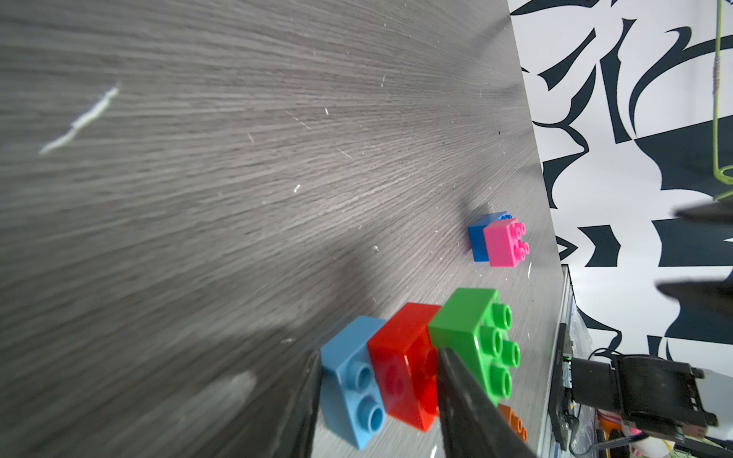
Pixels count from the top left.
Distance and direction, both horizontal and vertical, from the gripper's aim to the green brick located at (472, 337)?
0.032 m right / 0.019 m up
Which direction and how far sideways to align the fingertips with the red brick located at (401, 369)?
0.009 m right
Find the left/right offset of the light blue brick located at (349, 380) relative to the tips of the gripper.
0.007 m left
